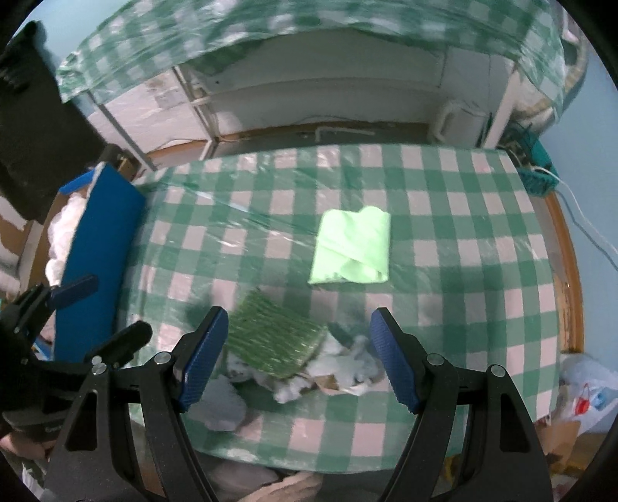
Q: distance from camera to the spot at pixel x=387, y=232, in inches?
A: About 10.2 in.
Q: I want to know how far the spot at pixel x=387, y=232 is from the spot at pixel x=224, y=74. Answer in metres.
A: About 0.777 m.
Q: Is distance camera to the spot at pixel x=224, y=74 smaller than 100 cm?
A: Yes.
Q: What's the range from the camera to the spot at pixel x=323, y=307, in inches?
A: About 9.9 in.
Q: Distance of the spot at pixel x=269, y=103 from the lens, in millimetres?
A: About 753 mm.
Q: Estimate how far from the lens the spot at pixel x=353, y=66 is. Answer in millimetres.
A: About 570 mm.
